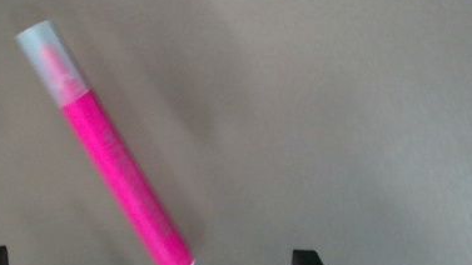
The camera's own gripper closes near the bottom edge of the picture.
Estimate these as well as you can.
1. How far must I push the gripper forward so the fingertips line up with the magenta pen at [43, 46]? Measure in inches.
approx. 1.9 in
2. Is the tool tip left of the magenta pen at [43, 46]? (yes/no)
no
